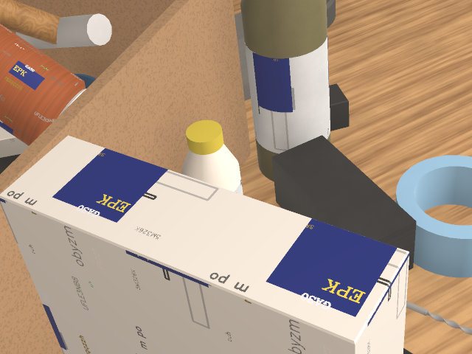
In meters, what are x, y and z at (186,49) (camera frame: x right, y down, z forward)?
(-0.041, -0.106, 0.641)

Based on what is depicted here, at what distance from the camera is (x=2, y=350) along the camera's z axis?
1.650 ft

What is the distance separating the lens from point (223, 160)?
0.64m

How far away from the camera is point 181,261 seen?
13.14 inches

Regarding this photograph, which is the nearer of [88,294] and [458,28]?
[88,294]

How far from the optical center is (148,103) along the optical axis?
0.60 m

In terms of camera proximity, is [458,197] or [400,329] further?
[458,197]

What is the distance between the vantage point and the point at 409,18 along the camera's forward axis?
0.99 meters

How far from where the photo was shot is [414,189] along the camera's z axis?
2.244ft

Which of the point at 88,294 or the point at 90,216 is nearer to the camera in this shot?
the point at 90,216

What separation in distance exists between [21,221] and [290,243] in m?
0.14

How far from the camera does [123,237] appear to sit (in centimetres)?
34.8

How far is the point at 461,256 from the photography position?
0.64 meters

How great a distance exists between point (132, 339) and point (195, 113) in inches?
12.42

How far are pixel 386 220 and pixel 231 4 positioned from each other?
0.786 feet

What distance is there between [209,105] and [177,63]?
80mm

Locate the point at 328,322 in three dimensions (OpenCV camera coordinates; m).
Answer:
(0.036, 0.057, 0.301)
